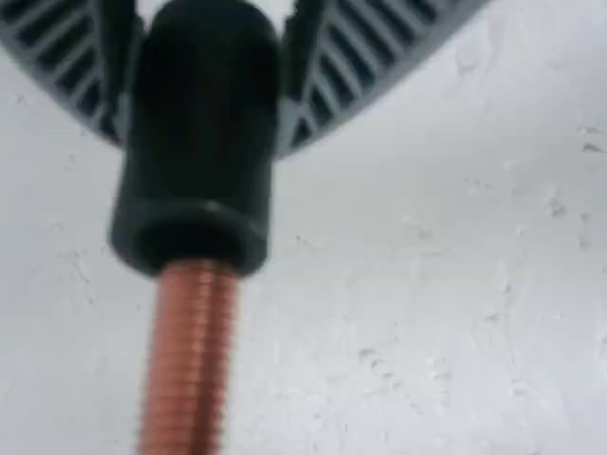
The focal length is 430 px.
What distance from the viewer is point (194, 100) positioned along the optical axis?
0.331 feet

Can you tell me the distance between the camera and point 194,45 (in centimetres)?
10.6

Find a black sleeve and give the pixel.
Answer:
(198, 161)
